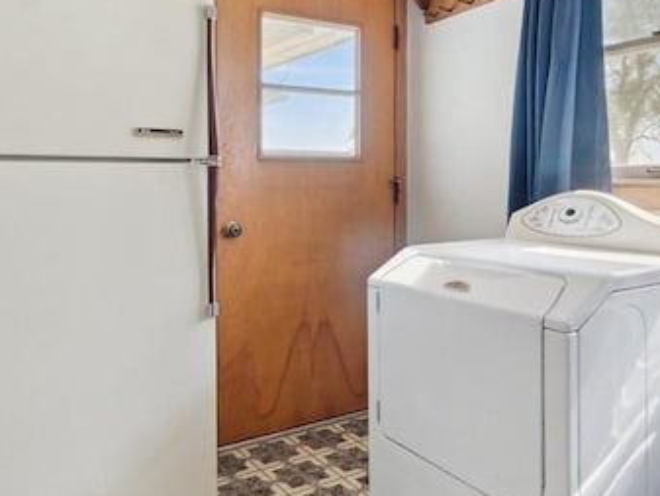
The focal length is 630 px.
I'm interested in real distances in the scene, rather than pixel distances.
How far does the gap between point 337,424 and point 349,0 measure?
6.78 ft

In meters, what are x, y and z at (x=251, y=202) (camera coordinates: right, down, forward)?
(-0.35, -0.21, 2.83)

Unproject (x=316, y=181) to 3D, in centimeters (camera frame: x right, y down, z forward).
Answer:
(-6, -32, 299)

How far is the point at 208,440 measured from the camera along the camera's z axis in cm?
176

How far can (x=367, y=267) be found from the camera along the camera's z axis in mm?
3188

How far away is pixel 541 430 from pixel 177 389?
0.92 m

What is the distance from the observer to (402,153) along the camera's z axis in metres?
3.23

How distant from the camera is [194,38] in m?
1.67

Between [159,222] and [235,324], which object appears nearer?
[159,222]

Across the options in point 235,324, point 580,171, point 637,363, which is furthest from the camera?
point 235,324

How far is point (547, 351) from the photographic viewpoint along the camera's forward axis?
4.36 feet

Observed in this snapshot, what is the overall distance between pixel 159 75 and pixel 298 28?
1437mm

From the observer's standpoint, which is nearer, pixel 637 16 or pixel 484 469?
pixel 484 469

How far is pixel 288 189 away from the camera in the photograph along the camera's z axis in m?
2.92

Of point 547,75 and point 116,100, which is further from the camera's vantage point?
point 547,75

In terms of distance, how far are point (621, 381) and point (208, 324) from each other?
1.05 meters

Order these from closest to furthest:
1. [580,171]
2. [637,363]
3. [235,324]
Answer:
[637,363] < [580,171] < [235,324]

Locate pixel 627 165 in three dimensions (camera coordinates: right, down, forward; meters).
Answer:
(1.11, -0.31, 2.31)

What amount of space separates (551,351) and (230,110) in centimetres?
187

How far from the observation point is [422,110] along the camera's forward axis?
125 inches

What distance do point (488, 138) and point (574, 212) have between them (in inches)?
34.4

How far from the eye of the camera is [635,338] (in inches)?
55.7

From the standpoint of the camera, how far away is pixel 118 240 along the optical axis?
5.26 ft
